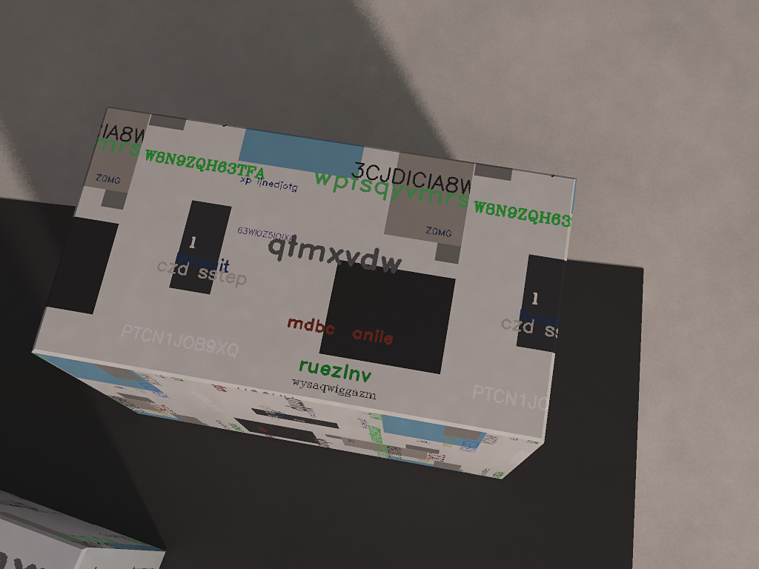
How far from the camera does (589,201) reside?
311 mm

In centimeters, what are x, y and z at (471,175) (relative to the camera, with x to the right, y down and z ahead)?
(2.3, -2.7, 21.7)

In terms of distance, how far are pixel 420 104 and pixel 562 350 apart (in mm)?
104

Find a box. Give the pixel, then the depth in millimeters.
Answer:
(314, 290), 209 millimeters

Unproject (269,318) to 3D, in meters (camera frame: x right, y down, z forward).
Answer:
(-0.026, 0.008, 0.207)

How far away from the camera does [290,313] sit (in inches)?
8.16

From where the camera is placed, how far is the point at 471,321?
0.21 m

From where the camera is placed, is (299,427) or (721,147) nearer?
(299,427)

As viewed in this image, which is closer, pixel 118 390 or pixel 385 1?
pixel 118 390

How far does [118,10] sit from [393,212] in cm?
18.5

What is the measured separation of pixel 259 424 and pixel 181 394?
0.04 m

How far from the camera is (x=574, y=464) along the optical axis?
0.928 ft

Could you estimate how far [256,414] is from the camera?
0.786 ft

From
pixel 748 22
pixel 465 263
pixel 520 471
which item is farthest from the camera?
pixel 748 22

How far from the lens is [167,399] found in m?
0.24

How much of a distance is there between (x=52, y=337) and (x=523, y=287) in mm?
111

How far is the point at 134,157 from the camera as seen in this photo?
221mm

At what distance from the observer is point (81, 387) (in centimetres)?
29.5
